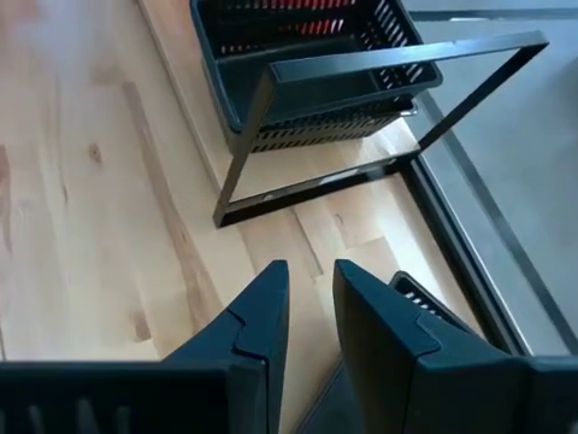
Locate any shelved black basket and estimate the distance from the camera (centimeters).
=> column 249, row 75, 33 centimeters
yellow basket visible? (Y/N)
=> N
